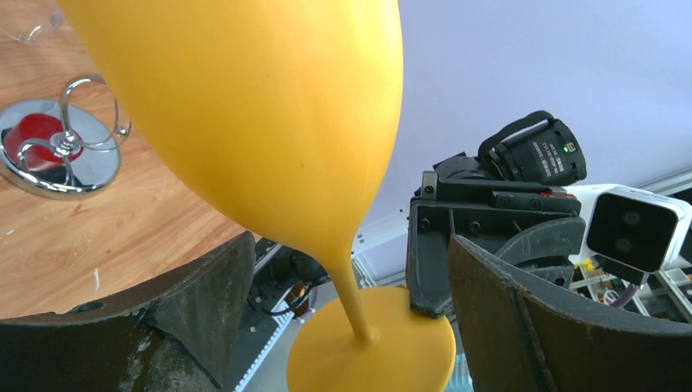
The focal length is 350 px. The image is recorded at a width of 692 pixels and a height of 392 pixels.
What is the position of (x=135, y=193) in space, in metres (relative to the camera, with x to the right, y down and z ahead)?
(-0.340, -0.010, 0.550)

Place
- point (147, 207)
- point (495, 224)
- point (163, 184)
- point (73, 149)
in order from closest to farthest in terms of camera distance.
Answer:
1. point (495, 224)
2. point (73, 149)
3. point (147, 207)
4. point (163, 184)

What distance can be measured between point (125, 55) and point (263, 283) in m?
0.639

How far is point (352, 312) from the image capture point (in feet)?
0.447

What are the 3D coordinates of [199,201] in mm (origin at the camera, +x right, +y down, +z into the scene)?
(-279, 4, 643)

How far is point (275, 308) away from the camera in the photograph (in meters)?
0.683

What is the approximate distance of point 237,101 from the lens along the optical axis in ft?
0.258

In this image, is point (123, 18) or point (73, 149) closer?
point (123, 18)

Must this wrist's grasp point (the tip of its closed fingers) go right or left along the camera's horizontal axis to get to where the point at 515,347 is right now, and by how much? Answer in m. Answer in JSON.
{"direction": "right", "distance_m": 0.042}

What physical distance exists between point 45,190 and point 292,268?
15.15 inches

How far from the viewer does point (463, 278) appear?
127 millimetres

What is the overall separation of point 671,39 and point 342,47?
2.718 feet

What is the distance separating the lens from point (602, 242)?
0.223 meters

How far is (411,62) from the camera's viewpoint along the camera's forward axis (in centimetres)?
77.5

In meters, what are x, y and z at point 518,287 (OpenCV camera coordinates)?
(0.043, 0.023, 0.090)

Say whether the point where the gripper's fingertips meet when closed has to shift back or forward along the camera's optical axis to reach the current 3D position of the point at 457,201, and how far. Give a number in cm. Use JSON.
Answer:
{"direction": "forward", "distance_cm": 8.0}

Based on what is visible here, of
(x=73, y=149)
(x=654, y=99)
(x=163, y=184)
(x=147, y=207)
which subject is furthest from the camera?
(x=654, y=99)

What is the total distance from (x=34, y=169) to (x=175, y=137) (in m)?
0.503

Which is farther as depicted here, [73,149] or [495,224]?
[73,149]

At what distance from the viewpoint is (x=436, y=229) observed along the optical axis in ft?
0.701

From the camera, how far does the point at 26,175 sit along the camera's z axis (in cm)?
43.2

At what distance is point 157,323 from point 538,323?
82 millimetres

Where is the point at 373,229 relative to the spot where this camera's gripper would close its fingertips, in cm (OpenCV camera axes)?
(5.8, 6.4, 80.0)

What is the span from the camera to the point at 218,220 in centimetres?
66.1

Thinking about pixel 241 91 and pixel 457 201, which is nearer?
pixel 241 91

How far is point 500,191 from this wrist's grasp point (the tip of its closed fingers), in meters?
0.122

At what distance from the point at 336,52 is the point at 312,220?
45 mm
